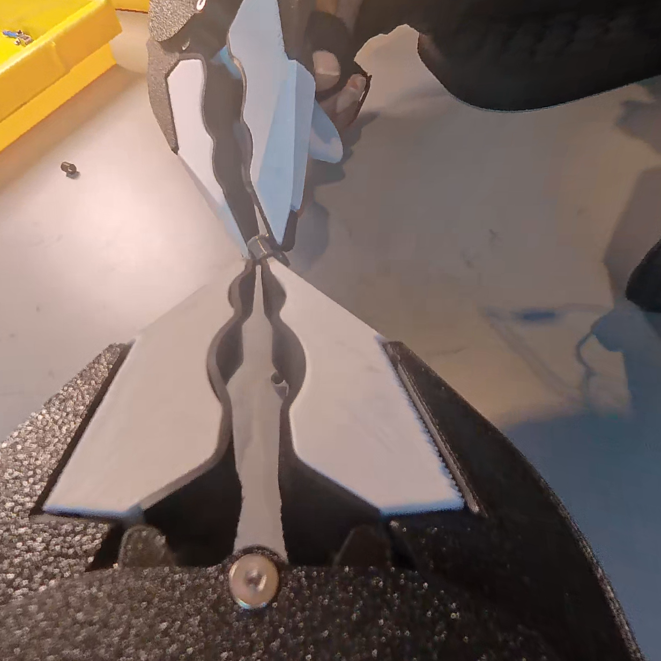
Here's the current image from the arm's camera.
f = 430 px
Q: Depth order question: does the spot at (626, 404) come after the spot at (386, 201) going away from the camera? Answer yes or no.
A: no
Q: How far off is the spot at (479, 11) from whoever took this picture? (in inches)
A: The spot at (479, 11) is at a depth of 10.9 inches.
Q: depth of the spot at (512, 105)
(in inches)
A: From where the picture was taken, the spot at (512, 105) is about 10.7 inches away.
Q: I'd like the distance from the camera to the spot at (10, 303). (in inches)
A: The spot at (10, 303) appears at a camera distance of 9.0 inches.
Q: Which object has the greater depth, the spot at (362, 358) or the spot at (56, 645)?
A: Comparing the spot at (362, 358) with the spot at (56, 645), the object at greater depth is the spot at (362, 358).
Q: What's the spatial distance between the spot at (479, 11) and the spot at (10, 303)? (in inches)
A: The Euclidean distance from the spot at (479, 11) to the spot at (10, 303) measures 13.4 inches.
